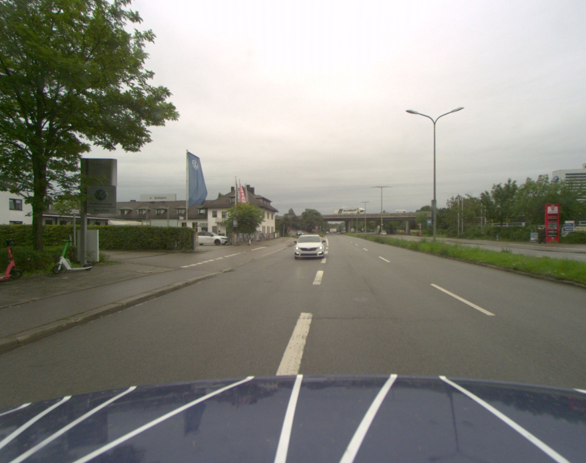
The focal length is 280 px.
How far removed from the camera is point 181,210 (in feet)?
207

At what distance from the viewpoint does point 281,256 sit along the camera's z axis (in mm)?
19627

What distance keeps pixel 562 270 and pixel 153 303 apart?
11.2 m

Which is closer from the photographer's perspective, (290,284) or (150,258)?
(290,284)

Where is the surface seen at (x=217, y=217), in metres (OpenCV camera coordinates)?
(-15.48, -2.89, 57.81)

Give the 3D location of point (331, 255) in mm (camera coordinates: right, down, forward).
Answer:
(2594, 1634, 18369)

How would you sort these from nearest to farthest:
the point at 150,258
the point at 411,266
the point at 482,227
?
the point at 411,266, the point at 150,258, the point at 482,227

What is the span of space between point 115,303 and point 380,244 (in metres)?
27.3

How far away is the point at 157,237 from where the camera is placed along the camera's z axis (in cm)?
1962

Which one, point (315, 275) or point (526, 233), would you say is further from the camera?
point (526, 233)

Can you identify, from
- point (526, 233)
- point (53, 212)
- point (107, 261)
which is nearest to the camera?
point (107, 261)

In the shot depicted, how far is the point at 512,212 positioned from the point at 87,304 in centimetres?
4852

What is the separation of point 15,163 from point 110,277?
652 centimetres

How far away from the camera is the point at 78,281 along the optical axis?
9.23 m

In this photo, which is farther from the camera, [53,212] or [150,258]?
[53,212]

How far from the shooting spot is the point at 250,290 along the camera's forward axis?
328 inches

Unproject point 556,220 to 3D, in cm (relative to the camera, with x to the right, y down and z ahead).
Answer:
(3016, -118, 3100)

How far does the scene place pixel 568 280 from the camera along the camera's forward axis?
276 inches

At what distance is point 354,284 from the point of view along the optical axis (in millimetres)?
8551

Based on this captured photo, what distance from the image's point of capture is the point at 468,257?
12.4 m

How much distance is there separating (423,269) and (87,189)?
13.3m

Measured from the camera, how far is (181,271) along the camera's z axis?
40.3ft

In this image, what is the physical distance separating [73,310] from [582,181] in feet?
150
